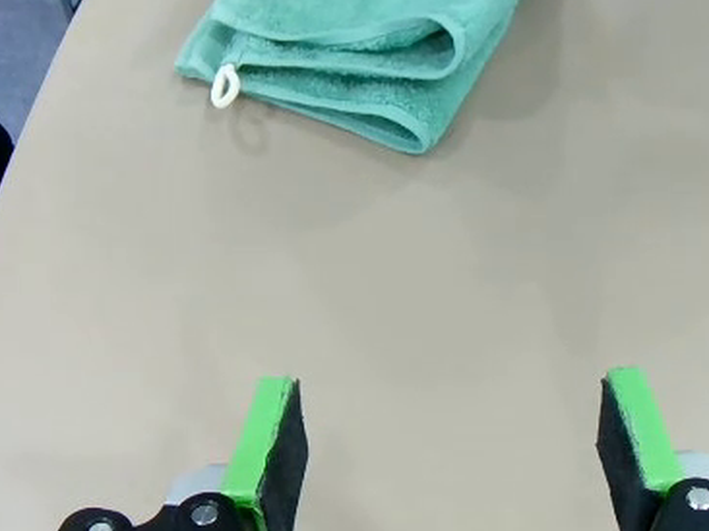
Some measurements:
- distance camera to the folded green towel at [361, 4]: 410 mm
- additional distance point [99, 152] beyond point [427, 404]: 74 mm
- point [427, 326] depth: 337 mm
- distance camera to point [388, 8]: 401 mm
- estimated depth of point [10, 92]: 1585 mm
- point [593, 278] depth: 337 mm
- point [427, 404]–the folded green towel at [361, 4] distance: 242 mm
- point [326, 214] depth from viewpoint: 365 mm
